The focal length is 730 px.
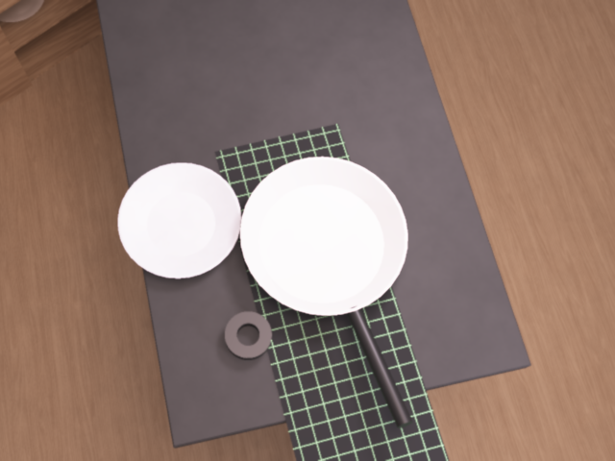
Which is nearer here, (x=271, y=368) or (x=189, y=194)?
(x=271, y=368)

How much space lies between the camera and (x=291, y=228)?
108.8cm

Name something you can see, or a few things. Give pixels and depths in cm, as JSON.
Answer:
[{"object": "plate", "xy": [179, 220], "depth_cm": 108.0}, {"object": "pan", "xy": [329, 248], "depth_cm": 108.2}]

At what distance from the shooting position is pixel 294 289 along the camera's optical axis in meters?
1.057

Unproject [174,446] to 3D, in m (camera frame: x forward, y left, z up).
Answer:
(0.977, 0.180, -0.292)

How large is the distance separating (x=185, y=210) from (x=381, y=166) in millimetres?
309

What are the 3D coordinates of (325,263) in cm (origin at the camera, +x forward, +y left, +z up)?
(107.3, -2.6, -4.9)

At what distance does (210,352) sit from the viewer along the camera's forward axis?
40.24 inches

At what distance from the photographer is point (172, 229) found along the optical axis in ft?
3.527

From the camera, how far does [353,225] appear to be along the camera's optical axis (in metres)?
1.097

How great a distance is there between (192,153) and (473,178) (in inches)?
47.86

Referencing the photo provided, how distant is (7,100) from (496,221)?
4.823 feet

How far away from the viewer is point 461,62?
2.273 m

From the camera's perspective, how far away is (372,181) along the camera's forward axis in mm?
1086

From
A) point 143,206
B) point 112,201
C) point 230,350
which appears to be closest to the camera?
point 230,350

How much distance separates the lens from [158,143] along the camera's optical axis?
44.27 inches

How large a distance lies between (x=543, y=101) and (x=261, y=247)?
4.823 ft
